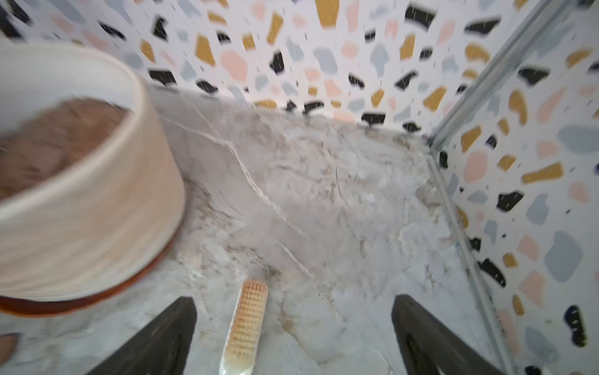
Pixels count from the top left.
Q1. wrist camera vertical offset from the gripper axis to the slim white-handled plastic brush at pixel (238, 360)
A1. Move 15.6 cm down.

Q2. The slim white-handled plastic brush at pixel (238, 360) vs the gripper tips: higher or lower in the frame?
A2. In the frame, the slim white-handled plastic brush at pixel (238, 360) appears lower than the gripper tips.

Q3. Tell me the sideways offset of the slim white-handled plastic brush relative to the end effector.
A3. I'd say 5.9 cm left.

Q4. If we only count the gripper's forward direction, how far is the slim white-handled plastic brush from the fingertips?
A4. Around 5.5 cm to go.

